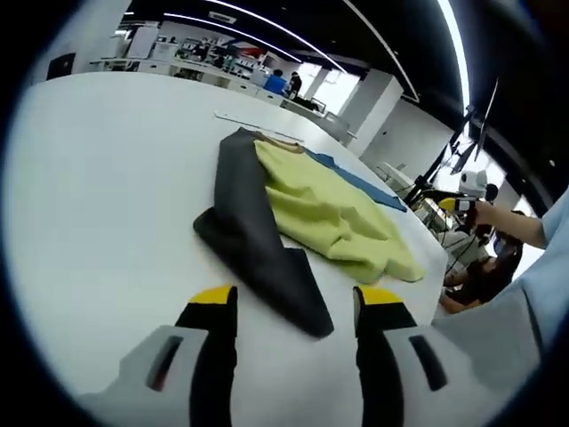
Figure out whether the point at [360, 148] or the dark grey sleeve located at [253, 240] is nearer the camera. The dark grey sleeve located at [253, 240] is closer to the camera.
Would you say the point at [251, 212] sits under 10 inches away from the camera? yep
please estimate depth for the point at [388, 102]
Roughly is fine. About 143 inches from the camera.
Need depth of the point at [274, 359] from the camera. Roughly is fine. Somewhere near 4 inches.
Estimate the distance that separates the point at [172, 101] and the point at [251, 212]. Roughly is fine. About 17 inches.
